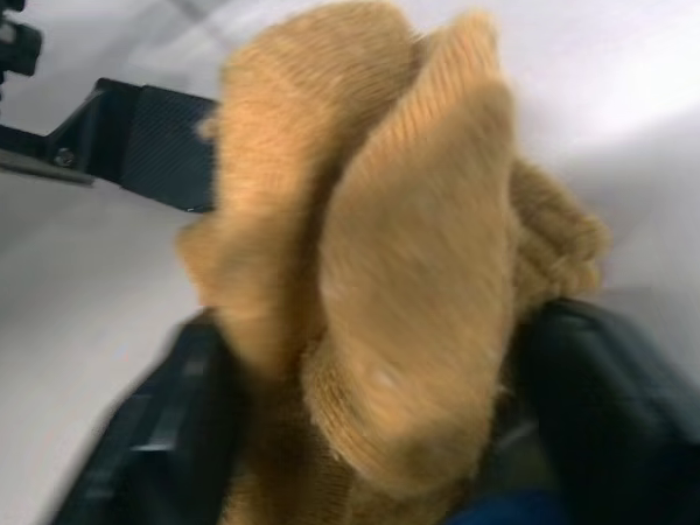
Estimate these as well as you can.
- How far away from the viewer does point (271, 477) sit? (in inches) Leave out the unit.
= 3.3
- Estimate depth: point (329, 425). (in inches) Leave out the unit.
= 2.7
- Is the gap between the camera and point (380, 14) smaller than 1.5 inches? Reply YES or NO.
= NO
